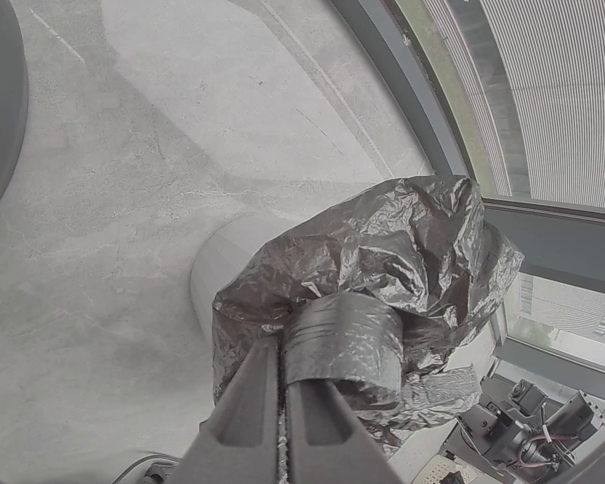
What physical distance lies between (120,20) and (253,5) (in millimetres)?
179

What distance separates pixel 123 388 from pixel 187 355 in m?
0.105

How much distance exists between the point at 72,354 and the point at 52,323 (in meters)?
0.048

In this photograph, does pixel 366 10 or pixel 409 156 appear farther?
pixel 409 156

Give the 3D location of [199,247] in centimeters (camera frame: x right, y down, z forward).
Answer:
(-12.8, 0.9, 31.9)

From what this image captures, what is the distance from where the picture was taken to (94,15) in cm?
17.1

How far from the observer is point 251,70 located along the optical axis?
0.974 ft

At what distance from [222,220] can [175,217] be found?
0.197ft

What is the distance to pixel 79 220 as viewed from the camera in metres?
0.229

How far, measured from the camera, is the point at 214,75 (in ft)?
0.893

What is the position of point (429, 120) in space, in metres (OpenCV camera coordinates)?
(0.260, -0.236, 0.473)

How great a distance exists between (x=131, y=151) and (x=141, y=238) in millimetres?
100

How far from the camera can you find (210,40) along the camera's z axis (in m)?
0.255

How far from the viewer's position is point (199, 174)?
29.6 centimetres

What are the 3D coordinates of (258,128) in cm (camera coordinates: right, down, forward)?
(-5.7, -14.9, 32.5)

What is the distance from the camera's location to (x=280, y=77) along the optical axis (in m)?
0.322

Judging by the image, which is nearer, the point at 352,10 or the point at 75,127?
the point at 75,127

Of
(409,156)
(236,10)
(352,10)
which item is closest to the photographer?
(236,10)

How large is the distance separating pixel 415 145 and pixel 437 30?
24.0 cm

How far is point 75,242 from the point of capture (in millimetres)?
231

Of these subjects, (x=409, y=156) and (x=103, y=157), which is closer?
(x=103, y=157)

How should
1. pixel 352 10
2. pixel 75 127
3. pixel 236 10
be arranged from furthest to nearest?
pixel 352 10
pixel 236 10
pixel 75 127

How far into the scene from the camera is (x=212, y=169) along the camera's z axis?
304 mm
